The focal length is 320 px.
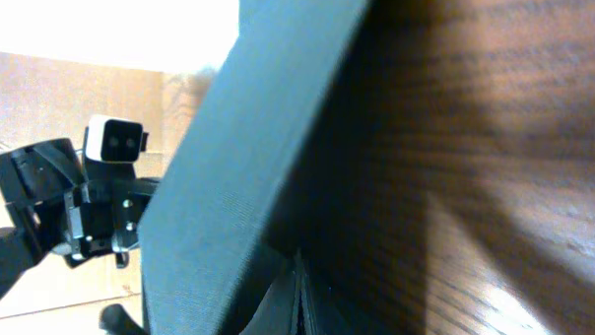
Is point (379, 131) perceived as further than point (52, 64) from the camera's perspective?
No

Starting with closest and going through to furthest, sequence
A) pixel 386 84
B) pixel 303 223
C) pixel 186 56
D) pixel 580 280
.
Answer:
1. pixel 580 280
2. pixel 386 84
3. pixel 303 223
4. pixel 186 56

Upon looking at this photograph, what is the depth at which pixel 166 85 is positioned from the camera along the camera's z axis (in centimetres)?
74.3

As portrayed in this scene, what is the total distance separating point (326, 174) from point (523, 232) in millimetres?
92

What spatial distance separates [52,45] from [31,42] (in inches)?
1.45

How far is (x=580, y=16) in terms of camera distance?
0.234 feet

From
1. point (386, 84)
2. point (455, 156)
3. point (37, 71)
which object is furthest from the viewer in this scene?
point (37, 71)

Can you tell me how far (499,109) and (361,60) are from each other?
0.065 m

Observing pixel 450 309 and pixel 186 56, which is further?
pixel 186 56

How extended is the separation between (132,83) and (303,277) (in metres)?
0.881

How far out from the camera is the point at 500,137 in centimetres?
8.7

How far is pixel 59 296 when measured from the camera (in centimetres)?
78.9

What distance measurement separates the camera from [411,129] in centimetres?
11.5

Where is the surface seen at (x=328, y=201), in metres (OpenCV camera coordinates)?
(0.016, 0.017, 0.160)

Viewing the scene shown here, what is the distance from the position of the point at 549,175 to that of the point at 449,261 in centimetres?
3.9

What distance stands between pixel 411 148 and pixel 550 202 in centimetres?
4.6

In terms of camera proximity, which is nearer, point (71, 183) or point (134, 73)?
point (71, 183)

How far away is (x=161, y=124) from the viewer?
2.798ft

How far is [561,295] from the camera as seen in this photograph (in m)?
0.076

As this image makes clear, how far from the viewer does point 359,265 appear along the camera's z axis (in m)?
0.141

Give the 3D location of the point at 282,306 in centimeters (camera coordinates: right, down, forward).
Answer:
(-0.3, 2.9, 6.6)

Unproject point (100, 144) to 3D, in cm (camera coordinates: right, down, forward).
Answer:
(-18.4, -2.2, 29.8)

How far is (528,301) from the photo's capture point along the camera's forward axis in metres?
0.082
